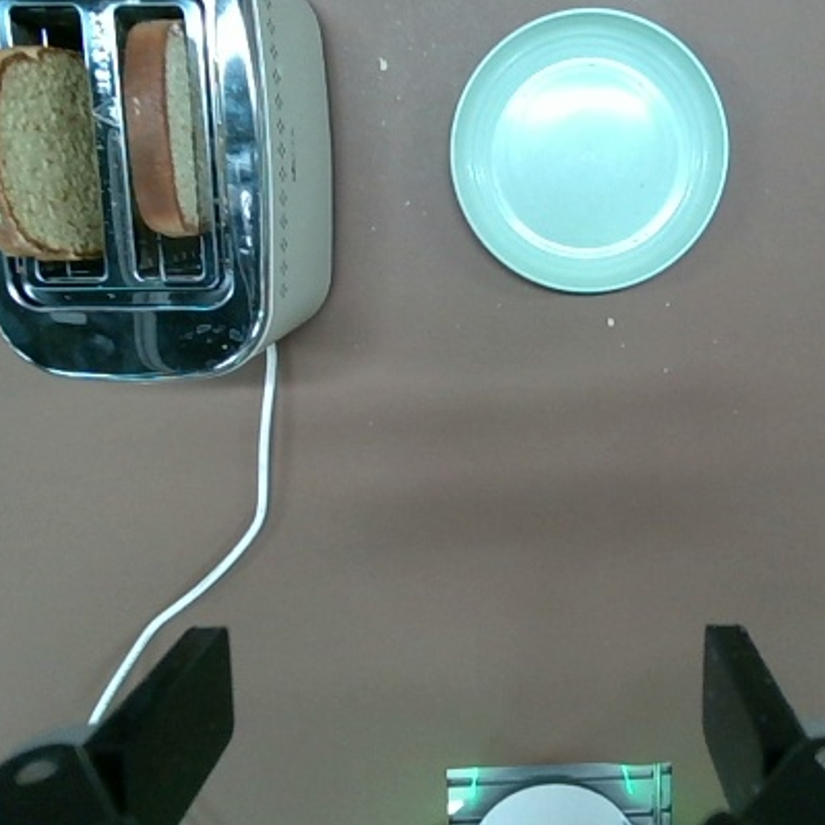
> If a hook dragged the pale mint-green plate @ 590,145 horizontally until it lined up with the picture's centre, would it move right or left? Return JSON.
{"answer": "left"}
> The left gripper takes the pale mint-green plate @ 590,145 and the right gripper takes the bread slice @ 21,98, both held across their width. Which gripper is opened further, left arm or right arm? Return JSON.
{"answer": "left arm"}
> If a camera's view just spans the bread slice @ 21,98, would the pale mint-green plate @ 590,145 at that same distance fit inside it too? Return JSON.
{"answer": "no"}
